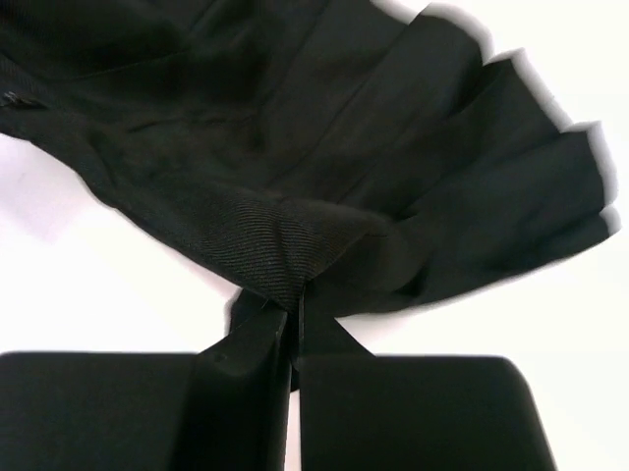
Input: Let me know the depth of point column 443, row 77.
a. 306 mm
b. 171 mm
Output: a
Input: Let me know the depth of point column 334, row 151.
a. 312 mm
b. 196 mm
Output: a
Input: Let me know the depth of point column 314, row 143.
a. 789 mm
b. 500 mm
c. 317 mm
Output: c
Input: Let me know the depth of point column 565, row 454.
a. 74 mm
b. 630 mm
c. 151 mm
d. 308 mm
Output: d
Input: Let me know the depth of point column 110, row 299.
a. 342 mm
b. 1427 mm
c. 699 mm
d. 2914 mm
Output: a
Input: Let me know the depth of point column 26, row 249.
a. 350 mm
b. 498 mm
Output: a
